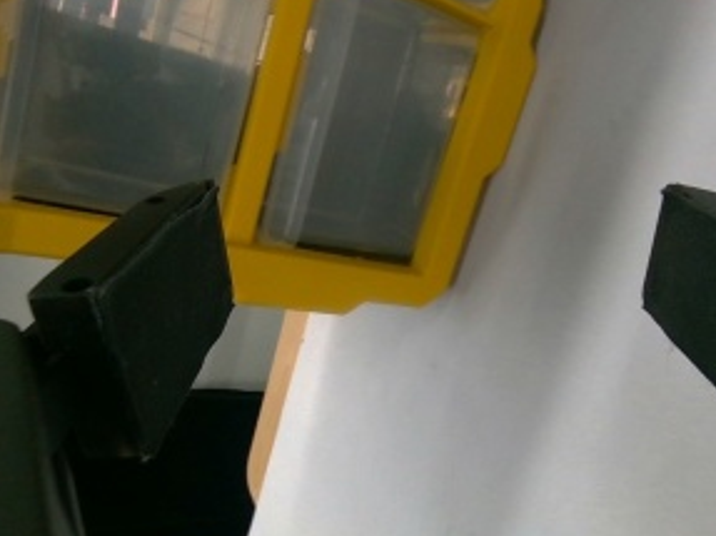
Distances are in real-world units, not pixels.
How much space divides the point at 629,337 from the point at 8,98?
0.223 meters

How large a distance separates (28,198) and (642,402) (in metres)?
0.224

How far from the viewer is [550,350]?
0.717ft

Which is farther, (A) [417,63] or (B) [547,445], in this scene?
(A) [417,63]

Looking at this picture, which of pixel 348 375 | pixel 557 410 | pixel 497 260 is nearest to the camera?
pixel 557 410

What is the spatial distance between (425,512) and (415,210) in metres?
0.154

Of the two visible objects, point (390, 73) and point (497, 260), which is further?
point (497, 260)

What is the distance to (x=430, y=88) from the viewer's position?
0.241 metres

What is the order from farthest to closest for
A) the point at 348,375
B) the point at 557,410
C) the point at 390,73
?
1. the point at 348,375
2. the point at 390,73
3. the point at 557,410

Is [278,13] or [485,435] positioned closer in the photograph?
[278,13]

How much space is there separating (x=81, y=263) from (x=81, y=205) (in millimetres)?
143

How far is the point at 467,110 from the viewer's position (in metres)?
0.247

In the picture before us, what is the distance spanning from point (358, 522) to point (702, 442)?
227mm

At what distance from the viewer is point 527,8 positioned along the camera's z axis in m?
0.235

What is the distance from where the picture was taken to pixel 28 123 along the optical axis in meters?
0.190

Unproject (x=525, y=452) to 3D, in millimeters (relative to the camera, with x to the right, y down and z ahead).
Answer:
(71, 78, 223)

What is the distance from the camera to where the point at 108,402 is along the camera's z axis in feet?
0.250

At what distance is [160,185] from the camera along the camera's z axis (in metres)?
0.213

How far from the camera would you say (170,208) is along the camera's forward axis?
92 millimetres

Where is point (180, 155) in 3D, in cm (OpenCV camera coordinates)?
(-6.7, -4.3, 21.1)

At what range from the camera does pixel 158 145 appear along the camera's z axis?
20.8cm

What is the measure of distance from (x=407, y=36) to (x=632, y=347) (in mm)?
155

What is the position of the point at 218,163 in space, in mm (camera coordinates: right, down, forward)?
(-54, -41, 217)
